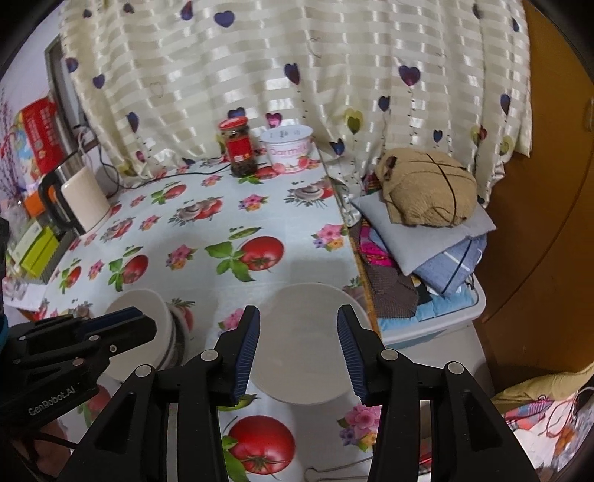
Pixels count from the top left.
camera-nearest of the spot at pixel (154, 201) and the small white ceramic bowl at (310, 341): The small white ceramic bowl at (310, 341)
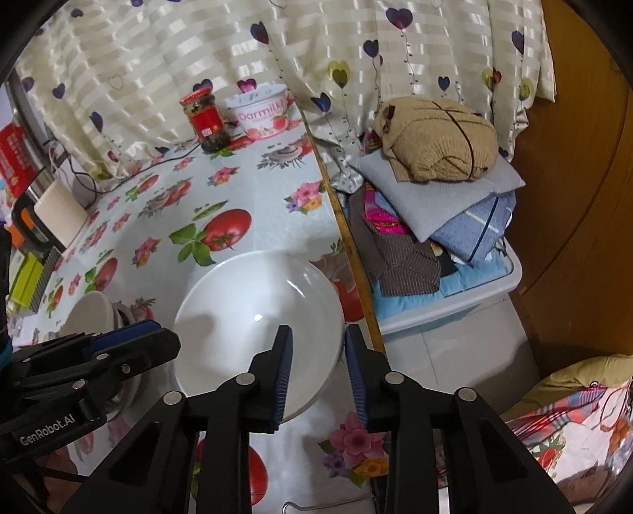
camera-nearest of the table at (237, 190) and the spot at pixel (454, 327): The table at (237, 190)
